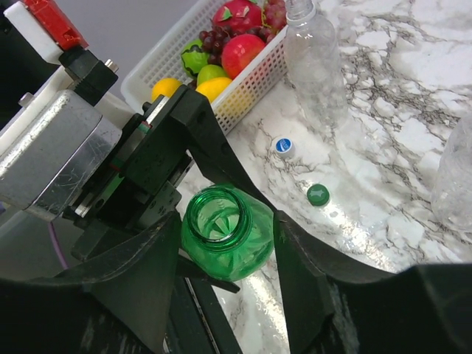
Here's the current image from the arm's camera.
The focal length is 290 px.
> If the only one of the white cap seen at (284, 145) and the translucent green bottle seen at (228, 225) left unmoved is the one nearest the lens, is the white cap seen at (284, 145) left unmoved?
no
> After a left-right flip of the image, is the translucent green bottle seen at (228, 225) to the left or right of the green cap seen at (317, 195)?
right
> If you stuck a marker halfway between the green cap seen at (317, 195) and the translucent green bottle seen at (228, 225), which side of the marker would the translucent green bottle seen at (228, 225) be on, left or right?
left
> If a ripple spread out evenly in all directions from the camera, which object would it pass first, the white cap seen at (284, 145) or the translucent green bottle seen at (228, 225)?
the translucent green bottle
